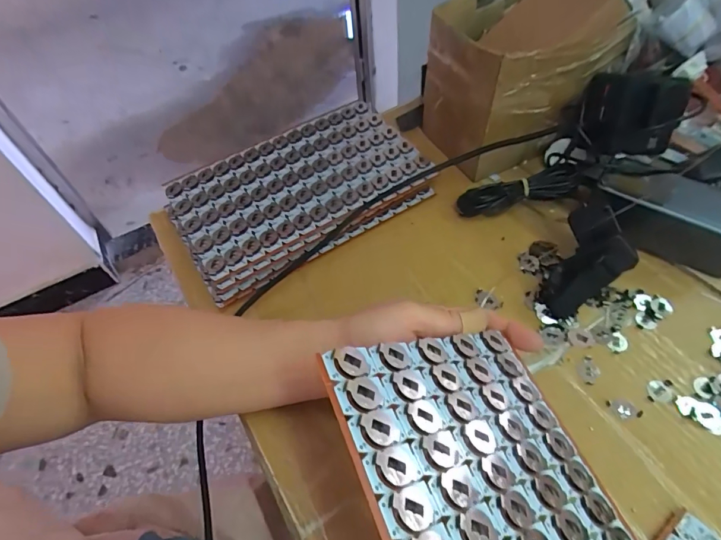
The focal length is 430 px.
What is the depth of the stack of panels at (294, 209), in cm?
46.2
